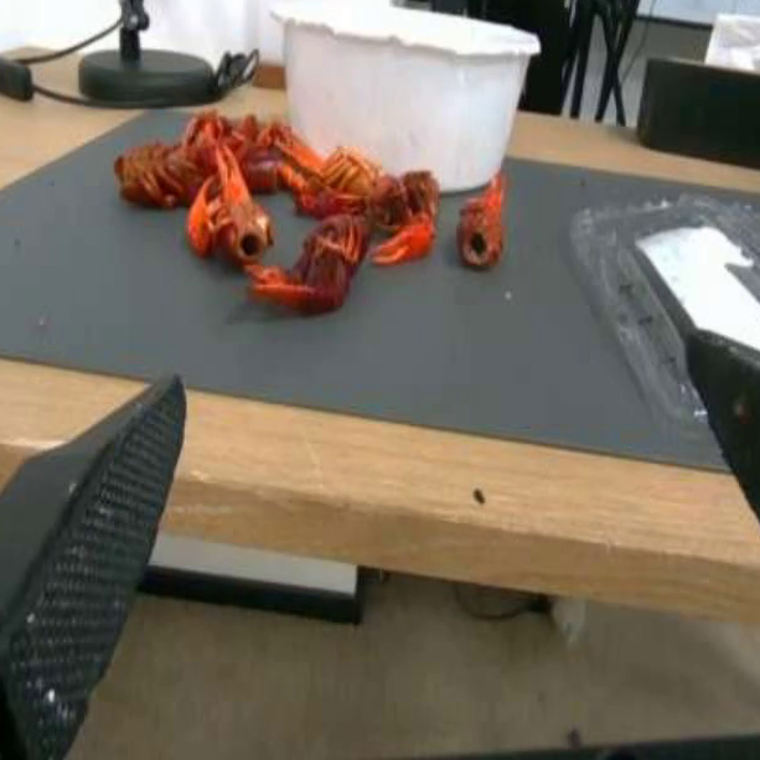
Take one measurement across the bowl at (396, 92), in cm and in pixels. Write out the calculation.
Actual size ≈ 18.2 cm
Edges: (286, 72), (513, 115)
Size in pixels = √((513 - 286)² + (115 - 72)²) = 231 px
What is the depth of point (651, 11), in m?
2.52
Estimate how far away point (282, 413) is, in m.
0.25
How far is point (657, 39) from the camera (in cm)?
265.0
